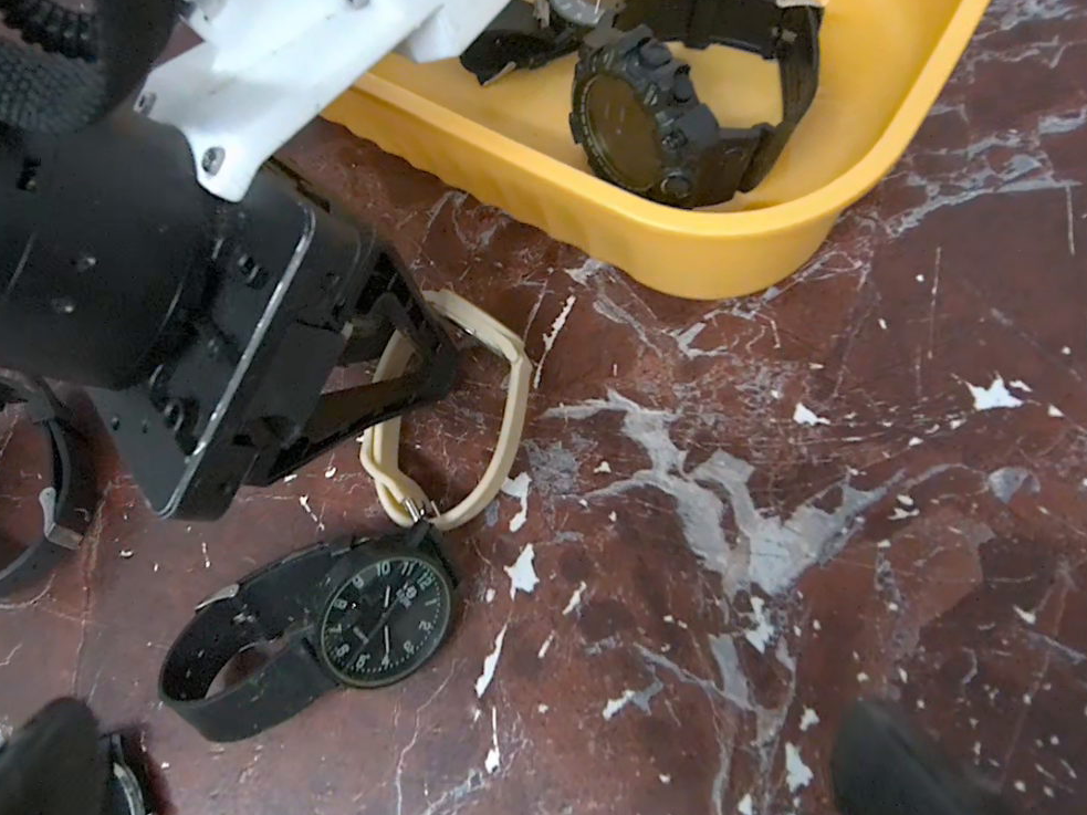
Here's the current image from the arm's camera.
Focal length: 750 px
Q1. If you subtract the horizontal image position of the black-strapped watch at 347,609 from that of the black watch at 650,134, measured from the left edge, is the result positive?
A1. Yes.

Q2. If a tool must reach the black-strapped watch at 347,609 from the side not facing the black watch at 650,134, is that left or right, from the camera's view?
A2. Left.

